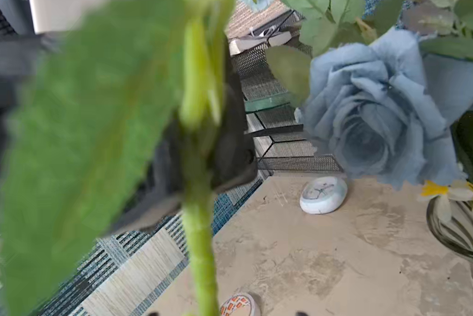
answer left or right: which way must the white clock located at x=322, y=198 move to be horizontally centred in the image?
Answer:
left
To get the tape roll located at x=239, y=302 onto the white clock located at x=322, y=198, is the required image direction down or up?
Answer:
up
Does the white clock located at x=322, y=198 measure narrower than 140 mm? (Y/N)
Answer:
Y
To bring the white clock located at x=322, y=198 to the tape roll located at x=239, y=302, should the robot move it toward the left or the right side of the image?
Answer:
left
